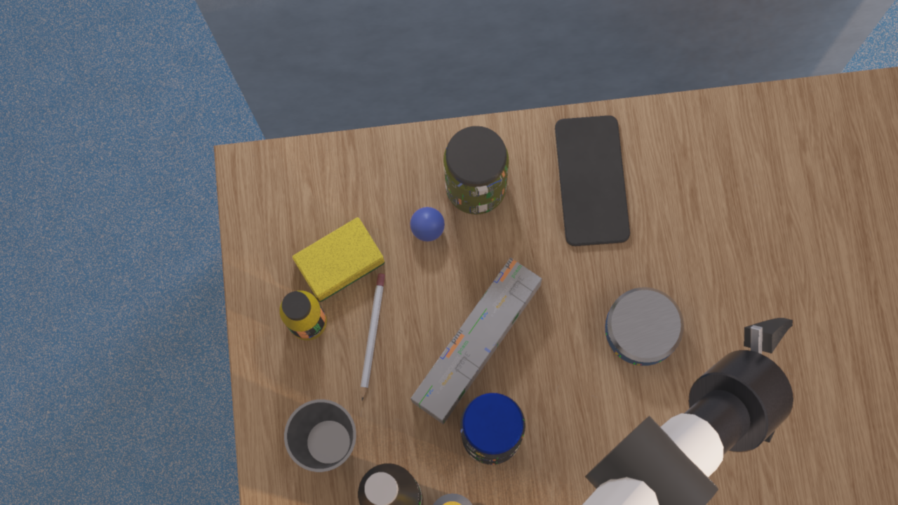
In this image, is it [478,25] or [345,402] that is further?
[478,25]

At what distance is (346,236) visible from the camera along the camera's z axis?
1.424 m

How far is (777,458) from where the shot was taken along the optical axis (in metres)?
1.383

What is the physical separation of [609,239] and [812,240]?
0.234 metres

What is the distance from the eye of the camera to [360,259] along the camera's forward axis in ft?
4.648

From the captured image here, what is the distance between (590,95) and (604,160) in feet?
1.897

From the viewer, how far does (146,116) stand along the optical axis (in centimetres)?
245.3

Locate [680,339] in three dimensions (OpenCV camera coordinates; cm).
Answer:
(25.7, 9.7, 138.5)

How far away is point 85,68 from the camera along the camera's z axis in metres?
2.480

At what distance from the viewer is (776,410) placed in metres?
1.101

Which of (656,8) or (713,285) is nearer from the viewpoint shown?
(713,285)

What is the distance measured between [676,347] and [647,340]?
34 millimetres

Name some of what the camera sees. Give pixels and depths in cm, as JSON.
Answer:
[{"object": "cup", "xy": [320, 435], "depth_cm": 139.5}]

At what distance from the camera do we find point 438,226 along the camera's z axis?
4.658 feet

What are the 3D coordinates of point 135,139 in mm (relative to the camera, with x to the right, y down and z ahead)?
(-613, -222, 2442)

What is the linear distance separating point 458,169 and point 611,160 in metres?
0.215

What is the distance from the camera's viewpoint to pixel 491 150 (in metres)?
1.348

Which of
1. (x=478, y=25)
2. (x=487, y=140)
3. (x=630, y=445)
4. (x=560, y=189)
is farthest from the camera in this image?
(x=478, y=25)
